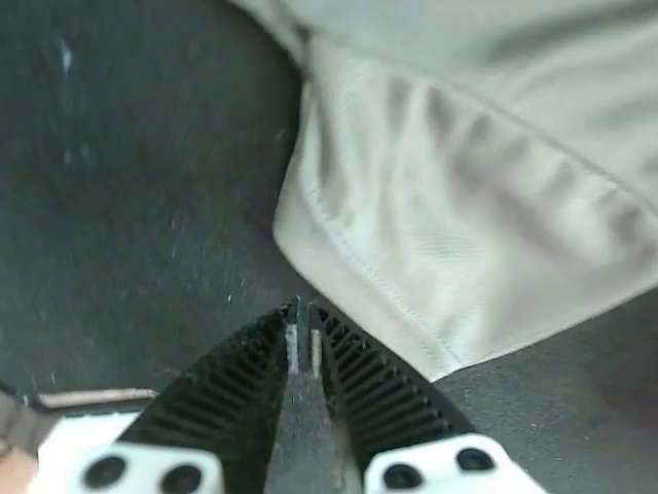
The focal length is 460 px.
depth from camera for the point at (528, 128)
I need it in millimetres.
Around 144 millimetres.
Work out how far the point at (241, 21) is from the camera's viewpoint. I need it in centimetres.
The depth is 13.5 centimetres.
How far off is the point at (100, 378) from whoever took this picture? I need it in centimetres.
It's about 20.9 centimetres away.
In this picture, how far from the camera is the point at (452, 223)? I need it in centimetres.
Depth: 16.1 centimetres.
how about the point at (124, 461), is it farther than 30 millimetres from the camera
yes
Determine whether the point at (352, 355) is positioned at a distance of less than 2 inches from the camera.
no
